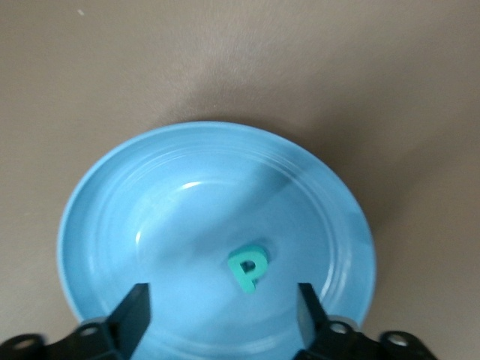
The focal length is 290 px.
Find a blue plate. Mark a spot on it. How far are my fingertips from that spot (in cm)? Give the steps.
Where the fingertips would meet: pixel (224, 293), depth ~ 16.4 cm
Blue plate: pixel (189, 193), depth ~ 18.7 cm
Forward = object depth - fingertip depth = 18.7 - 16.4 = 2.3 cm
Right of the fingertips ~ -2.4 cm
Down from the fingertips ~ -5.6 cm
Distance = sqrt(forward**2 + right**2 + down**2) = sqrt(2.3**2 + (-2.4)**2 + (-5.6)**2) = 6.5 cm
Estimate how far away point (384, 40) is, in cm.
16.2
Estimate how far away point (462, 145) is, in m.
0.177
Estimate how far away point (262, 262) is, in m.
0.195
